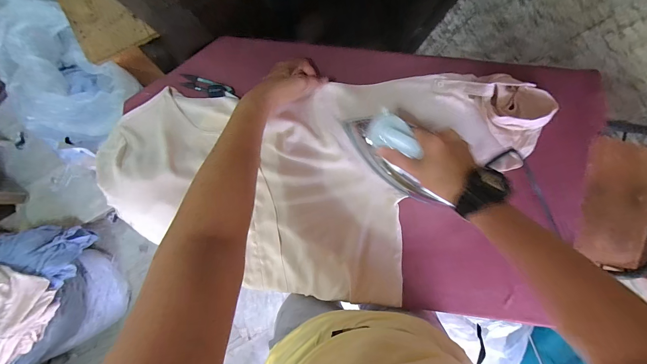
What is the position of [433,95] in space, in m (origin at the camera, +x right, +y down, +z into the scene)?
(0.196, -0.154, 0.483)

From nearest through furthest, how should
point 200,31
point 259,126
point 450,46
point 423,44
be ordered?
1. point 259,126
2. point 200,31
3. point 450,46
4. point 423,44

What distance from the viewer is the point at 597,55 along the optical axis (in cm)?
54.4

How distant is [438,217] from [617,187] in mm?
336

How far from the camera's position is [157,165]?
1.598ft

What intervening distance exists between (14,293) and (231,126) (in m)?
1.193

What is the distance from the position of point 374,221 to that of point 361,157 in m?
0.120

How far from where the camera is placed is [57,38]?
3.235 ft

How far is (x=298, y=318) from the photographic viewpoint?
1.854ft

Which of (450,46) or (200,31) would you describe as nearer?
(200,31)

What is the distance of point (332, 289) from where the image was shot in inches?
20.21

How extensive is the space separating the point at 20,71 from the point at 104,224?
72.7 centimetres

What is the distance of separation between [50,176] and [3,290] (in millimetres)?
564

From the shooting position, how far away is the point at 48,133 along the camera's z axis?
3.305 feet

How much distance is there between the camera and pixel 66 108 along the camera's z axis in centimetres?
94.8

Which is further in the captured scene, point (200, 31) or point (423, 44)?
point (423, 44)

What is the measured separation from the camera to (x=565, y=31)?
1.894 feet

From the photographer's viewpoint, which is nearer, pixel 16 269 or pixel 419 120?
pixel 419 120

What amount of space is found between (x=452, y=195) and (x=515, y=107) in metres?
0.261

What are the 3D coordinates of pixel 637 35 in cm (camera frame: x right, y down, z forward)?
(54.6, -25.4, 47.3)

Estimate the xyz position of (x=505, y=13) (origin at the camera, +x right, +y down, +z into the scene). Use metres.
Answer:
(0.457, -0.421, 0.683)

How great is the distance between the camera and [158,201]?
478 mm

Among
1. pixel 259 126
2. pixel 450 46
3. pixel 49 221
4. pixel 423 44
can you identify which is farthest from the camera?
pixel 49 221
